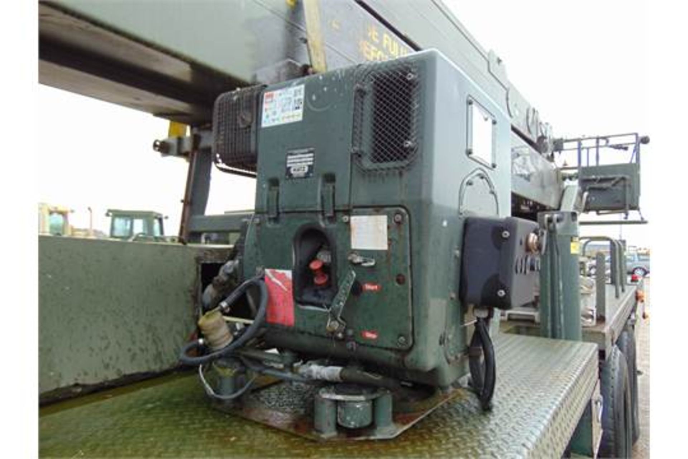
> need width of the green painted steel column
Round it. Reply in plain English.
From the image, the width of the green painted steel column is estimated at 16cm.
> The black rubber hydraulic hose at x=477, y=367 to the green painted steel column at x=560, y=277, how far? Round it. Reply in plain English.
The straight-line distance between the black rubber hydraulic hose at x=477, y=367 and the green painted steel column at x=560, y=277 is 121cm.
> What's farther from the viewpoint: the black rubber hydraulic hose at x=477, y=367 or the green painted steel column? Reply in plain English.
Of the black rubber hydraulic hose at x=477, y=367 and the green painted steel column, the camera is farther from the green painted steel column.
